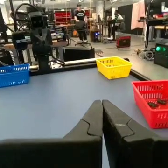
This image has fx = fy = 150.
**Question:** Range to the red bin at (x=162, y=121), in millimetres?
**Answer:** The estimated depth of the red bin at (x=162, y=121) from the camera is 313 millimetres.

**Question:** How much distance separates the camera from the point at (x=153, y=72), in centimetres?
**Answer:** The distance between the lens and the point at (x=153, y=72) is 271.3 centimetres.

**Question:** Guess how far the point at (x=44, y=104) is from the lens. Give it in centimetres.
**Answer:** The camera sees the point at (x=44, y=104) at a depth of 45.0 centimetres.

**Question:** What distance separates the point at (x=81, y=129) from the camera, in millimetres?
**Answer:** Along the camera's viewing axis, the point at (x=81, y=129) is 66 millimetres out.

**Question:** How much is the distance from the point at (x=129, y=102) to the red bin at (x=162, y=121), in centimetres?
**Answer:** The distance separating the point at (x=129, y=102) and the red bin at (x=162, y=121) is roughly 11.7 centimetres.

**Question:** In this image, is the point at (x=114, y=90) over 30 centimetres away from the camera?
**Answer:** Yes

